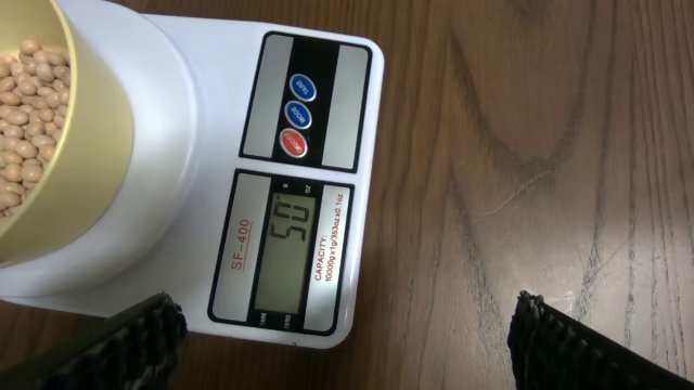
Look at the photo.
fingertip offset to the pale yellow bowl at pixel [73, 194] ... 0.090 meters left, 0.022 meters up, 0.032 meters forward
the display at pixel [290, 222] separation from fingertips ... 0.073 meters
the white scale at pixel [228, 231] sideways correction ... 0.054 meters left
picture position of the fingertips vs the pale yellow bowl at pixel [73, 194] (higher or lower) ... lower
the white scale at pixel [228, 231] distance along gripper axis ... 0.064 meters
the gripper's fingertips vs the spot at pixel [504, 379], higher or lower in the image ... higher
